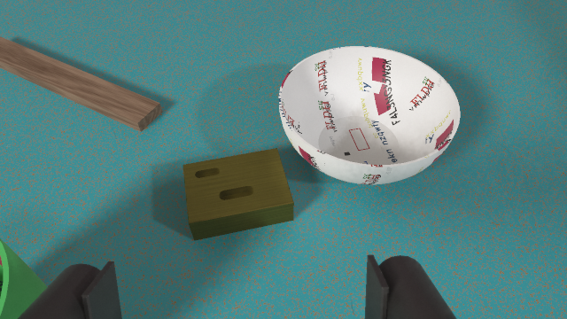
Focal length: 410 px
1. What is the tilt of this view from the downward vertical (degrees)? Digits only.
40
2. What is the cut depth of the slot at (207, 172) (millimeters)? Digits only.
4
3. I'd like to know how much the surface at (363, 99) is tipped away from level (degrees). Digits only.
42
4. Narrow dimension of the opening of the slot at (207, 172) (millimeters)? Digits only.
6
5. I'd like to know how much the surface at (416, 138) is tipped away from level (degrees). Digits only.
42
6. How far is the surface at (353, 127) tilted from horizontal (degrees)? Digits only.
0
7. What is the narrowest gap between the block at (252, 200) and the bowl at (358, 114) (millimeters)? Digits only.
10
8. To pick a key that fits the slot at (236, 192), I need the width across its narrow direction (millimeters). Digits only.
7
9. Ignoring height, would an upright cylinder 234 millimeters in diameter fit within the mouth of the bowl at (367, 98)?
no
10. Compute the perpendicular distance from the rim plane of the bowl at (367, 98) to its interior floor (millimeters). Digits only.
44
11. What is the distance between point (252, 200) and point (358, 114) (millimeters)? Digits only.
121
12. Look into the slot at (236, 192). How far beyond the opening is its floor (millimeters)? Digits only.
6
